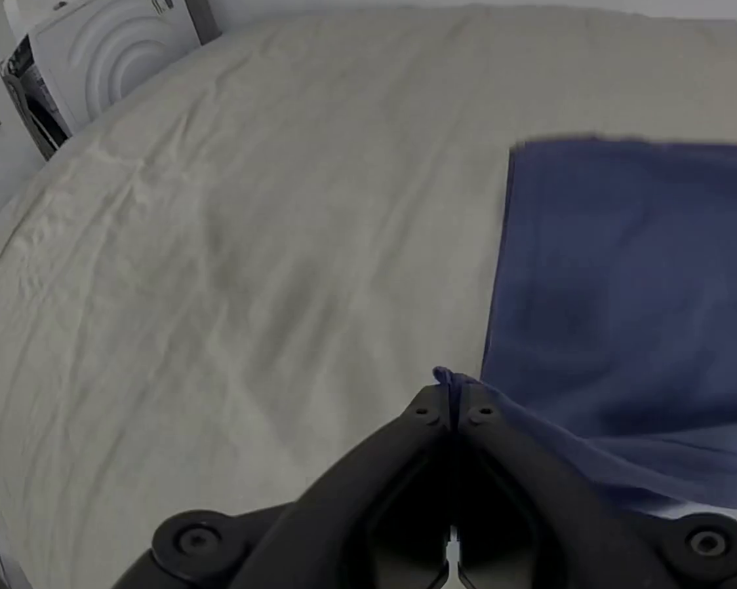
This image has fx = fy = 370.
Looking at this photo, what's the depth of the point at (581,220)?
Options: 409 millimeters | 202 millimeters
202 millimeters

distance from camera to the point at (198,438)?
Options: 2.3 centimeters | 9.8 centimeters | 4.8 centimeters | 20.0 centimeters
20.0 centimeters

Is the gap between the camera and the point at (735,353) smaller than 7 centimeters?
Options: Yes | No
No

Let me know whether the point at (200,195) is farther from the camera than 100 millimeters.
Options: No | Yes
Yes

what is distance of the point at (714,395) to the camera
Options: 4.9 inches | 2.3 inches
4.9 inches

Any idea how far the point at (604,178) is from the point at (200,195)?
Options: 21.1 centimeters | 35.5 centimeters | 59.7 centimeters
35.5 centimeters

